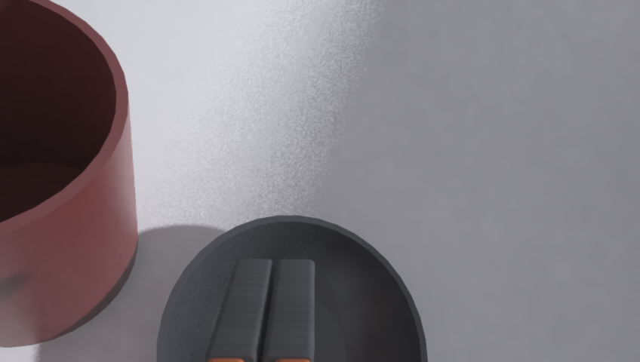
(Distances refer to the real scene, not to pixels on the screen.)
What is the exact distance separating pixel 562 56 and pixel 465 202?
0.668ft

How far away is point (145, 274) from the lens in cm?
19.9

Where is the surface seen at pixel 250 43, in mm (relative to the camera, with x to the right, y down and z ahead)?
(-43, -86, 286)

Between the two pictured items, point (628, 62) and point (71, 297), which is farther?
point (628, 62)

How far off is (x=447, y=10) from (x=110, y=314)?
12.88 inches

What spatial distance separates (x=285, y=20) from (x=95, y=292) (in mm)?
212

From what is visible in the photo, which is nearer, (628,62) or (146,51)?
(146,51)

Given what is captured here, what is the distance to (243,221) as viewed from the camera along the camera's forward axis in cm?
22.5

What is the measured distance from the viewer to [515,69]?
0.359m

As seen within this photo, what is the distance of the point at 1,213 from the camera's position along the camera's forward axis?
7.45 inches

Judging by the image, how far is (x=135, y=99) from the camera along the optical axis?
0.241 metres

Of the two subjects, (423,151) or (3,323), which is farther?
(423,151)

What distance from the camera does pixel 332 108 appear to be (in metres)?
0.279

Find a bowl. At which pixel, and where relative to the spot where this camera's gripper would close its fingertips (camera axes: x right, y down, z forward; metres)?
(345,293), offset (0.022, 0.031, 0.108)

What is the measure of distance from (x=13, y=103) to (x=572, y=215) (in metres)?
0.310

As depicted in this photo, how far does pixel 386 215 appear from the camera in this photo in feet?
0.830

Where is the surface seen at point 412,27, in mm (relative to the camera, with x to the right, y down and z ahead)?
(70, -116, 345)

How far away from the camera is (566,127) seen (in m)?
0.341
